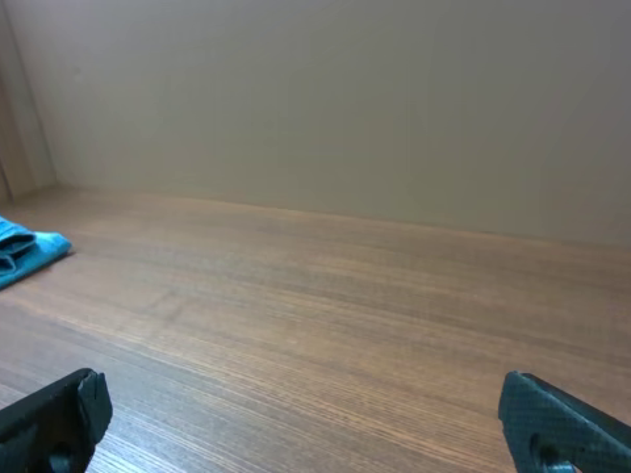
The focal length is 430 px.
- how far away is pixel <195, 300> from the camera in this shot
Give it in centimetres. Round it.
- 49 centimetres or so.
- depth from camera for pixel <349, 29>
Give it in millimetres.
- I'd say 562 millimetres.
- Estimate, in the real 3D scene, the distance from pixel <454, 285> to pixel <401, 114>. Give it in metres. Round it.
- Looks like 0.24 metres.
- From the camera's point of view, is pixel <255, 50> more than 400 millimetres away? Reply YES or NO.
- YES
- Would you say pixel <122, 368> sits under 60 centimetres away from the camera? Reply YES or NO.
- YES
